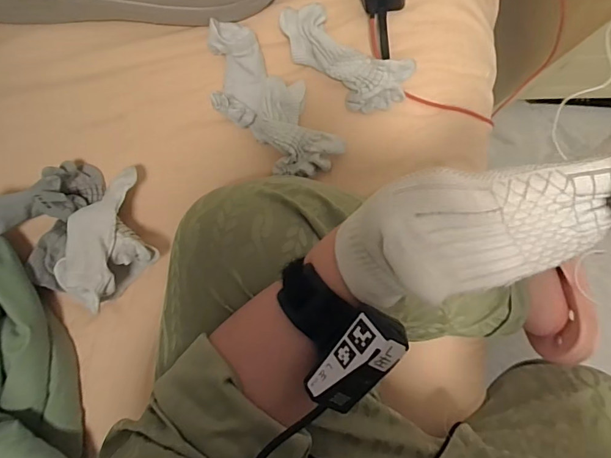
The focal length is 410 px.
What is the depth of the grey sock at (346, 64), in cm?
51.5
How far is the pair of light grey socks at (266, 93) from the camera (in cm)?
51.4
